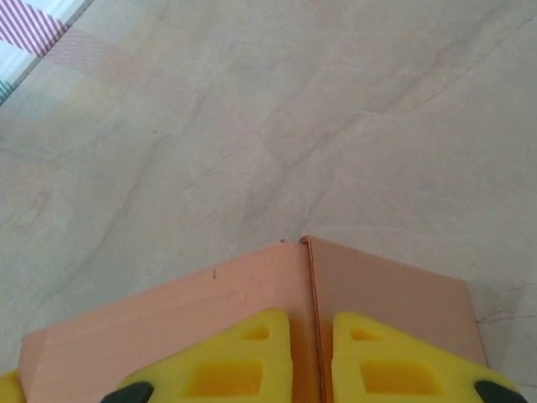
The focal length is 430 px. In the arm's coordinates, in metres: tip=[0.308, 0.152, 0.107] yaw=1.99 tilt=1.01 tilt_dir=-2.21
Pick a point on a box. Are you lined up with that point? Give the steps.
Box: pixel (223, 298)
Spot straight below the gripper: (453, 335)
Offset right in the image ≈ -0.023 m
Offset up in the image ≈ 0.008 m
Image right, in the arm's axes = (cos(yaw), sin(yaw)) = (cos(1.99), sin(1.99)) = (-0.407, 0.913)
Image up, in the arm's axes = (-sin(yaw), cos(yaw)) = (-0.913, -0.407)
Move = offset right × image right + offset up × image up = -0.023 × (-0.407, 0.913) + 0.008 × (-0.913, -0.407) = (0.002, -0.024) m
Goal = tip + move = (0.308, 0.152) + (0.002, -0.024) = (0.310, 0.128) m
Distance to move = √(0.002² + (-0.024)²) = 0.024 m
Lined up (within 0.02 m)? 0.024 ≥ 0.02, so no
